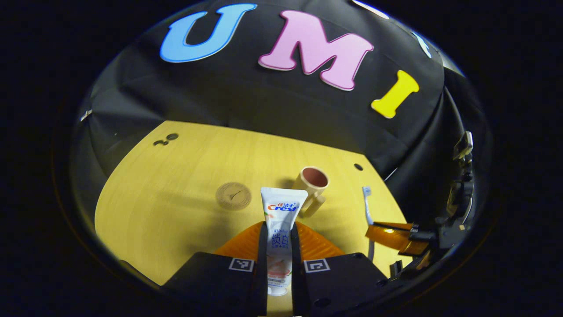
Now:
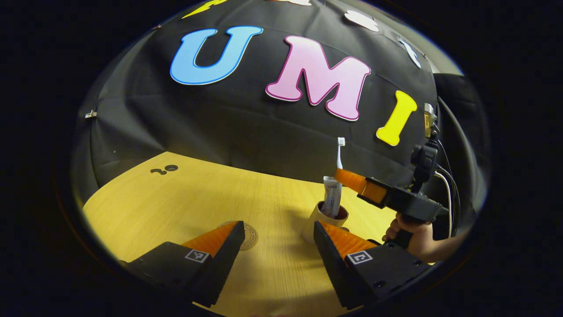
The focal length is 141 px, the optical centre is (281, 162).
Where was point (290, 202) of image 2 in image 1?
[282, 161]
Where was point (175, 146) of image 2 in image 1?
[173, 115]
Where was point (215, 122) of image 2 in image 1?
[210, 91]
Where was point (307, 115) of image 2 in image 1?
[300, 83]
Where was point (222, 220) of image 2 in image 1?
[221, 183]
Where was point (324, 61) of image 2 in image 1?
[322, 35]
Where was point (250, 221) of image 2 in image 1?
[245, 181]
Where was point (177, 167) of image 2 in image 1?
[177, 135]
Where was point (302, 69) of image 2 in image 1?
[298, 42]
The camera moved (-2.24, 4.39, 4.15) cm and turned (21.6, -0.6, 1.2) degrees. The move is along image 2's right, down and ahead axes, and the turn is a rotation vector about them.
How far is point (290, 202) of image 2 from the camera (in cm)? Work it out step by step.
In image 1: (282, 161)
Lens distortion: too large to triangulate
Estimated depth ≈ 41.6 cm
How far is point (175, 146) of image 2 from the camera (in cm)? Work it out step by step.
In image 1: (173, 115)
Lens distortion: too large to triangulate
Estimated depth ≈ 47.1 cm
